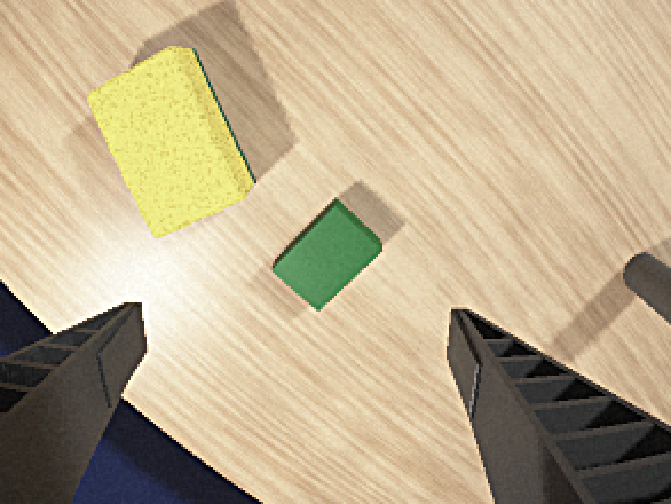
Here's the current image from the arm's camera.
Quick check: how far is the block @ 326,255 from the cylinder @ 665,292 in mm?
199 millimeters
How far off is the point at 179,422 from whoever took this picture in mm?
364 millimeters
How much distance separates the camera from the block @ 326,255 in mm?
294 millimeters
Please tell me the depth of the cylinder @ 665,292 as seen from the camera. Use mm.
265 millimeters
Please tell me the depth of the sponge @ 172,140 as seen from the camera. Use mm.
254 millimeters
Which has more distance from the camera: the point at 95,175 or the point at 182,457?
The point at 182,457
depth from camera for the point at 259,63
Use mm.
278 millimeters
